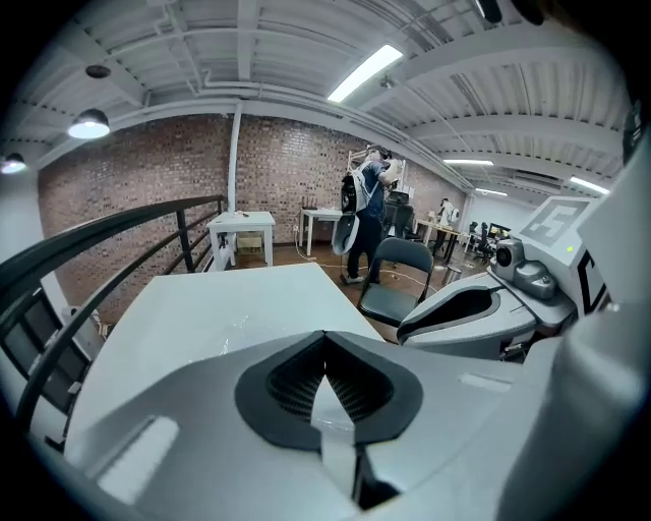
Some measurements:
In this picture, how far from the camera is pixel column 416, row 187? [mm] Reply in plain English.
The estimated depth of pixel column 416, row 187 from the camera is 3819mm.

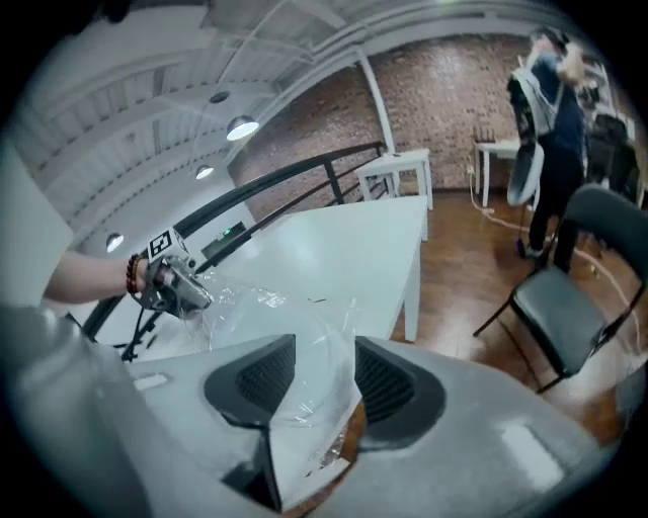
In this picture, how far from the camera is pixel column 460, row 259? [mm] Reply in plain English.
The estimated depth of pixel column 460, row 259 from the camera is 994mm.

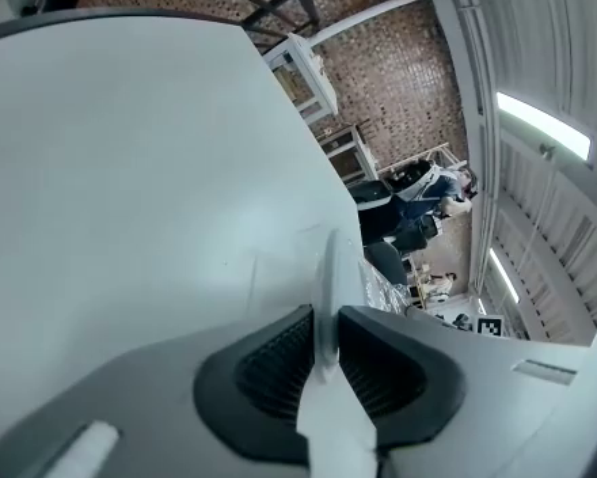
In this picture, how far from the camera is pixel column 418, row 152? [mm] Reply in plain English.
The estimated depth of pixel column 418, row 152 from the camera is 2713mm.

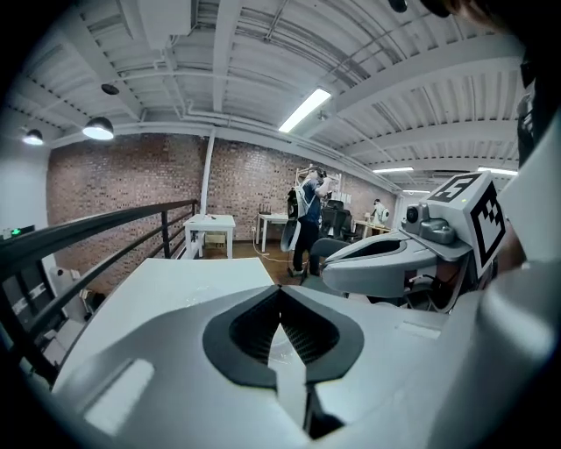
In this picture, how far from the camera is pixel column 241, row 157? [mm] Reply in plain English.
The estimated depth of pixel column 241, row 157 from the camera is 2773mm.

